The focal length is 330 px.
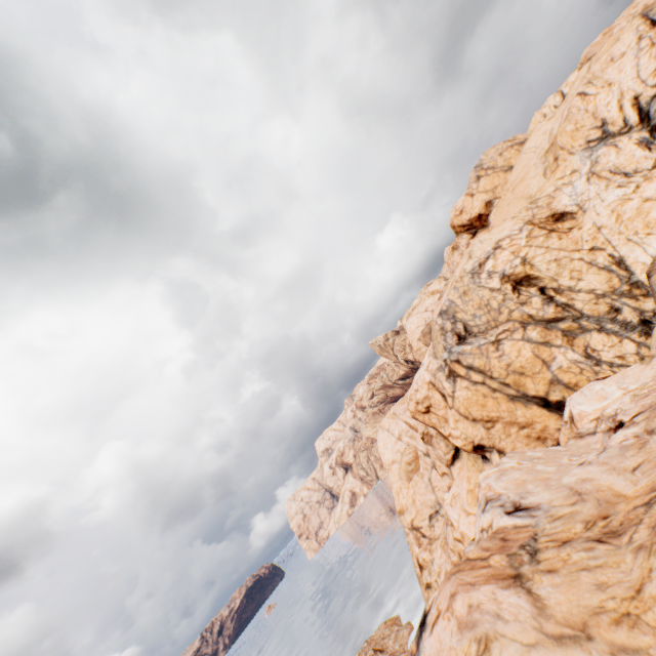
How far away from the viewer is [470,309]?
27.8 m

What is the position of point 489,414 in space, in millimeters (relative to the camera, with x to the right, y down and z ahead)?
(13566, 7278, 27562)

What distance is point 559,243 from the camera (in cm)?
2475

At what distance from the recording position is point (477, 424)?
28.5m

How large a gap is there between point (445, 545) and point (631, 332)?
2787cm

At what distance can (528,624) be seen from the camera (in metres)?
7.56

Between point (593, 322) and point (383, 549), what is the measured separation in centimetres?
7450

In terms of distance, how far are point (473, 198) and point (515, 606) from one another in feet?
162

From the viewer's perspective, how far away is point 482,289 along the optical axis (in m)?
26.7

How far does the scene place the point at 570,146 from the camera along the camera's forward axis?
89.7 ft

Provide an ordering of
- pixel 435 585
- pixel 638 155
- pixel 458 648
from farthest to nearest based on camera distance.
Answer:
pixel 435 585
pixel 638 155
pixel 458 648

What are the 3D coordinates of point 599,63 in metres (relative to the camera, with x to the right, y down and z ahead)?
(20.74, -20.27, 25.09)

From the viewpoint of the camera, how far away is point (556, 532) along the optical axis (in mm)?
10102

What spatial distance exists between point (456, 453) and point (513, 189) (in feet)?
95.9

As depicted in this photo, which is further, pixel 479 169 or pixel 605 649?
pixel 479 169

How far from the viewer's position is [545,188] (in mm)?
28781

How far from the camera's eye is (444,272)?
2247 inches

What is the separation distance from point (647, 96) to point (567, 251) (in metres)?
11.4

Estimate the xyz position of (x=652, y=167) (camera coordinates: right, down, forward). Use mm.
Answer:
(22702, -11226, 22953)

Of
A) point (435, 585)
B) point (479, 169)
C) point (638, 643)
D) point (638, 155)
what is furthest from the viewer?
point (479, 169)

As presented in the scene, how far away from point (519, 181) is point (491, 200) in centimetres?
965

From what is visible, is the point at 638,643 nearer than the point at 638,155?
Yes

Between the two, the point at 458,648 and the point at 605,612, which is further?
the point at 458,648
